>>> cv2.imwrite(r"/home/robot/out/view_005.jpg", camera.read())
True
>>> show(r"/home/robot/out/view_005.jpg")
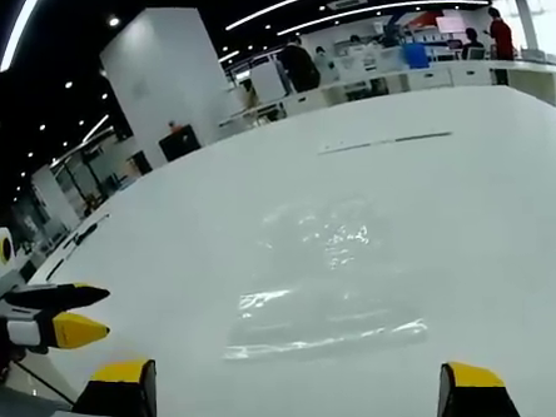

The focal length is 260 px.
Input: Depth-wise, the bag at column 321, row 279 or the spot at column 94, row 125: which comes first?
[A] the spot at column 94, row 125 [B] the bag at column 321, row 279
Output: [B] the bag at column 321, row 279
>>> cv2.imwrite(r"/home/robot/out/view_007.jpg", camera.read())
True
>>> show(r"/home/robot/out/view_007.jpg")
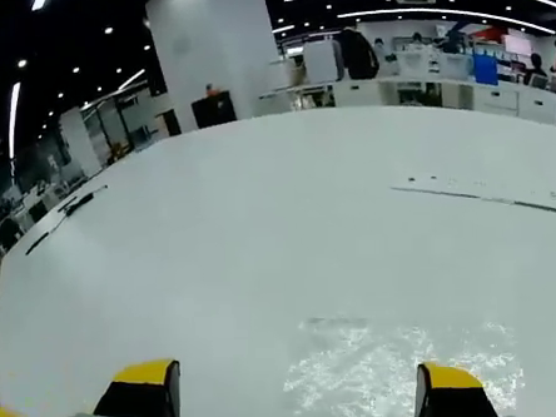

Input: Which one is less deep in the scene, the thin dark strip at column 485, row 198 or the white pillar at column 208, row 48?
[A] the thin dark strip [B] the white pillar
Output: [A] the thin dark strip
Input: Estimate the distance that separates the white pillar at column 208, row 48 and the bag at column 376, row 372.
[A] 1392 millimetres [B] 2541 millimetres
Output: [B] 2541 millimetres
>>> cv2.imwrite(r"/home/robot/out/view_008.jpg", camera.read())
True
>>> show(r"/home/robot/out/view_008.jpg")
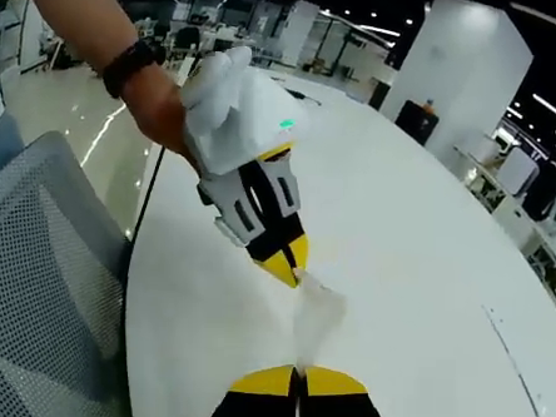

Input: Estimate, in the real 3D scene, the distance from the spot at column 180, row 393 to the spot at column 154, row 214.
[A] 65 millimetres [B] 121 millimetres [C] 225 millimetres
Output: [C] 225 millimetres
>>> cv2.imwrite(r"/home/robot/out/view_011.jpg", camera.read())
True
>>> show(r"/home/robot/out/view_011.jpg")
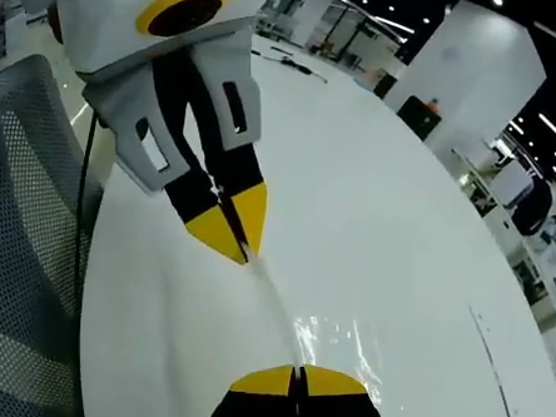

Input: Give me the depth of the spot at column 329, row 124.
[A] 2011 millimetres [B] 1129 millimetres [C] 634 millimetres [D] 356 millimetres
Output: [C] 634 millimetres
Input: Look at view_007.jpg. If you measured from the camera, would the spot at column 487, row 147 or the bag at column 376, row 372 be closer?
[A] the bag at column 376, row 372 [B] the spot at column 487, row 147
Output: [A] the bag at column 376, row 372
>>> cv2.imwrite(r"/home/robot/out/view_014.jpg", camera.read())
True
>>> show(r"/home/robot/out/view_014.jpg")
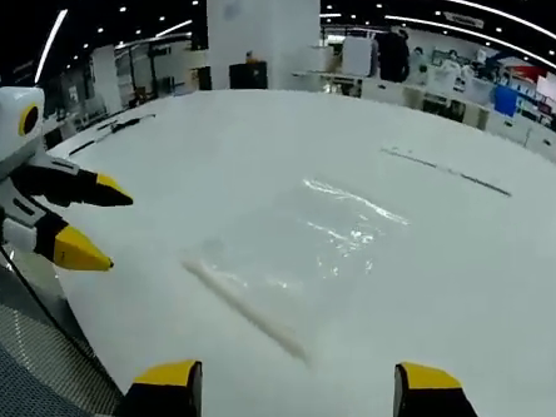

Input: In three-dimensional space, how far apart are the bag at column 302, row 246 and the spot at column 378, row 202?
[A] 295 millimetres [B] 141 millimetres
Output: [B] 141 millimetres
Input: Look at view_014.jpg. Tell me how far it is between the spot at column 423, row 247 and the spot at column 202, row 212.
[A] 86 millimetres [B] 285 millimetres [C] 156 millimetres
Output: [B] 285 millimetres
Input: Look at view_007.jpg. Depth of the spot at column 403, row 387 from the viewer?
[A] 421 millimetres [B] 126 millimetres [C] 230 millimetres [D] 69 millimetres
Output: [B] 126 millimetres
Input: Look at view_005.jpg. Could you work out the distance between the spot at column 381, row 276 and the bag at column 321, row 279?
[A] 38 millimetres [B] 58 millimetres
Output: [B] 58 millimetres
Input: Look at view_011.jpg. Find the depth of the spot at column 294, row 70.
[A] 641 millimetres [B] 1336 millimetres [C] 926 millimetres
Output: [C] 926 millimetres
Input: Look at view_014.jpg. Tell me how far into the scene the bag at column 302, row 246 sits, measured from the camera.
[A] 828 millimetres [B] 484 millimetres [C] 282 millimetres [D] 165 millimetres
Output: [C] 282 millimetres
